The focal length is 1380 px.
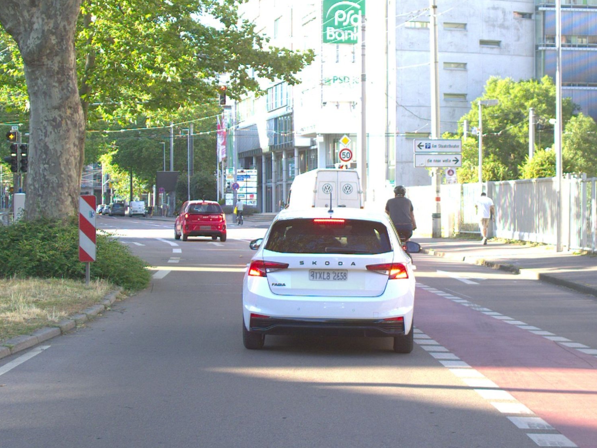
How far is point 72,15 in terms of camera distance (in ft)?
76.8

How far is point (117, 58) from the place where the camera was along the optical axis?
103 feet

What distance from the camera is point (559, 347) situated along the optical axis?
49.1 ft

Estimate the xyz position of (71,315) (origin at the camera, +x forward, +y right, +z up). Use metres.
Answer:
(15.93, -2.63, -1.05)

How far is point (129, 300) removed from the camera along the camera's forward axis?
19.7 metres

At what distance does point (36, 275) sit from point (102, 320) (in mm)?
5254

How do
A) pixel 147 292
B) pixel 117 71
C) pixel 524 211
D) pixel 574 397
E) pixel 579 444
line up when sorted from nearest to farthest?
pixel 579 444, pixel 574 397, pixel 147 292, pixel 117 71, pixel 524 211

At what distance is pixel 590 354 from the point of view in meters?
14.5

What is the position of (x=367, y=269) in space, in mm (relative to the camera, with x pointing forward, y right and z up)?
(12952, 642, -420)

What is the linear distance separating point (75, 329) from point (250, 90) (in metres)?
18.3

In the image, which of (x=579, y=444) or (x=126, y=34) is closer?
(x=579, y=444)

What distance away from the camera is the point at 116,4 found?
30.8 m

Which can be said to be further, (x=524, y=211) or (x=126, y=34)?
(x=524, y=211)

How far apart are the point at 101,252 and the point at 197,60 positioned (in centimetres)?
878

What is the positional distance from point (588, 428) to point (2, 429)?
392cm

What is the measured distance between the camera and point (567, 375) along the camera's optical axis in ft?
40.9

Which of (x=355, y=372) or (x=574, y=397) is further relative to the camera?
(x=355, y=372)

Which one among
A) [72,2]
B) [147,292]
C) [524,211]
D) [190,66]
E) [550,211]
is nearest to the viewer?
[147,292]

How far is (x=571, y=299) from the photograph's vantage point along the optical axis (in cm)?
2269

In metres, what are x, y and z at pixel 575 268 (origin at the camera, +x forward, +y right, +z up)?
(29.66, 5.94, -0.95)

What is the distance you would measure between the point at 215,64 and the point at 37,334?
63.1 ft

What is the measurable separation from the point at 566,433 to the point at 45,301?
32.3 feet

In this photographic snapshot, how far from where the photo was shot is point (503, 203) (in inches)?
1741
